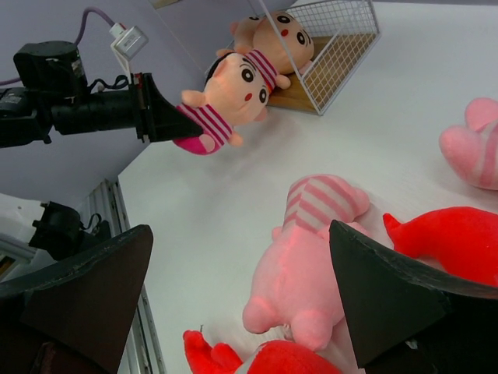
Out of the pink animal at pixel (294, 292) and the doll at pixel (232, 100), the TCP is closer to the pink animal.
